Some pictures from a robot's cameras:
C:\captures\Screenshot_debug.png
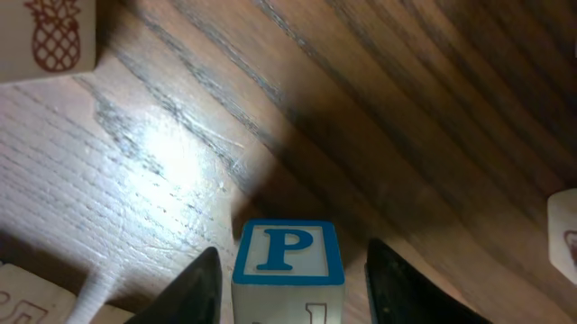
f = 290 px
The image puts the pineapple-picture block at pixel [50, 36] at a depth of 66 millimeters.
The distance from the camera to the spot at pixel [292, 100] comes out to 87 millimeters.
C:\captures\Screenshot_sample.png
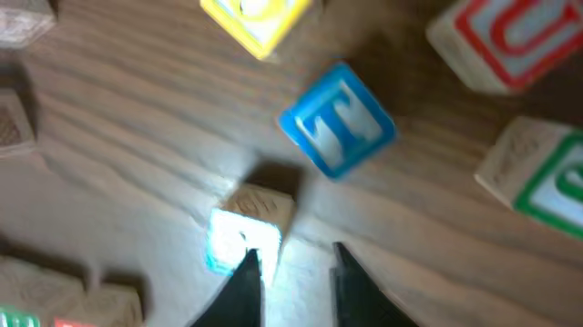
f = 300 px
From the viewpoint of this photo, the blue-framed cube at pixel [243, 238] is 120 millimeters away.
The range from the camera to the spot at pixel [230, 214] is 119 millimeters.
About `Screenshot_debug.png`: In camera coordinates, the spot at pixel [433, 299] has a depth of 59 millimeters.
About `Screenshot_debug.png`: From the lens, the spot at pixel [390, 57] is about 81 millimeters away.
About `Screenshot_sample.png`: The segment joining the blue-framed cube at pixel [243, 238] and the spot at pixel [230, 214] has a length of 11 millimeters.
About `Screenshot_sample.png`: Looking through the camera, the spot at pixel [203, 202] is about 156 millimeters away.
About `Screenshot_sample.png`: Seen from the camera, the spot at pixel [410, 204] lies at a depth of 136 millimeters.
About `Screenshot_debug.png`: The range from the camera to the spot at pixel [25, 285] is 111 millimeters.
